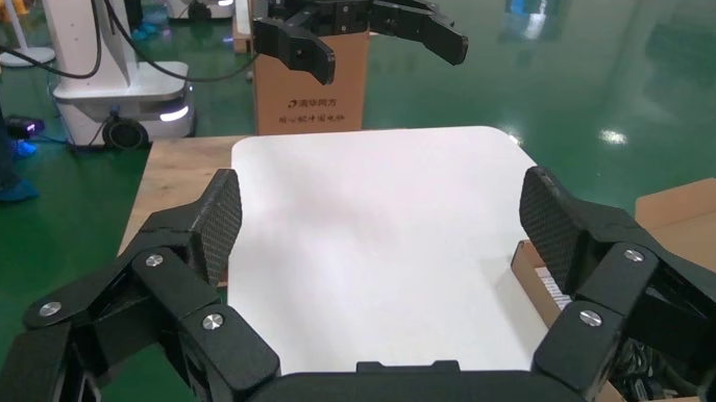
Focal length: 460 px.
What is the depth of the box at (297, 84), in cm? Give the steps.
True size ≈ 44.9 cm
Edges: (254, 86), (365, 81)
Size in pixels = √((365 - 254)² + (86 - 81)²) = 111 px
Depth = focal length × true size / size in pixels = 460 × 44.9 / 111 = 186.1 cm
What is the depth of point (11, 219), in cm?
207.4
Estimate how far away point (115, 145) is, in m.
2.669
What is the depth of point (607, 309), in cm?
8.2
